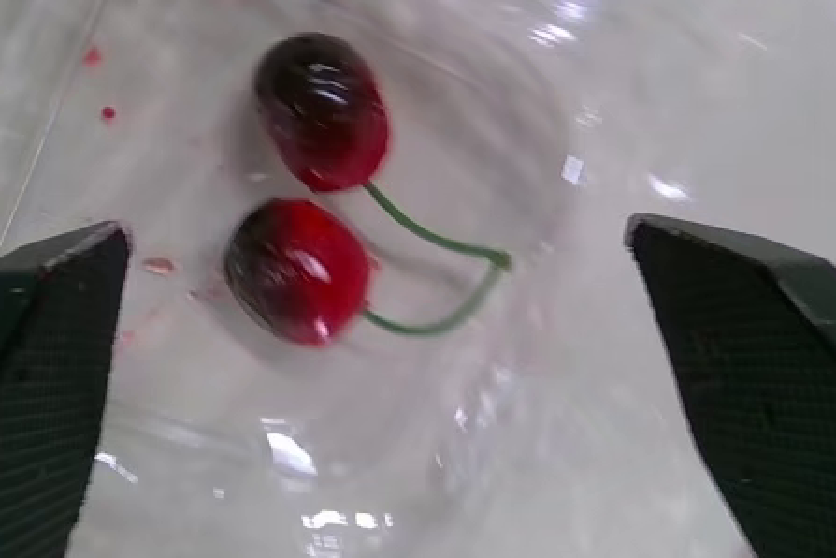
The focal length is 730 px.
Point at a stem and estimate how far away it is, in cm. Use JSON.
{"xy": [494, 255], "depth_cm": 16.7}
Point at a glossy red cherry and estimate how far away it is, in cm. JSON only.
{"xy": [324, 115], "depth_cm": 13.7}
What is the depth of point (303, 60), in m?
0.14
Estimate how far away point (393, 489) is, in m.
0.17
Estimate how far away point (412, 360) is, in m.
0.17
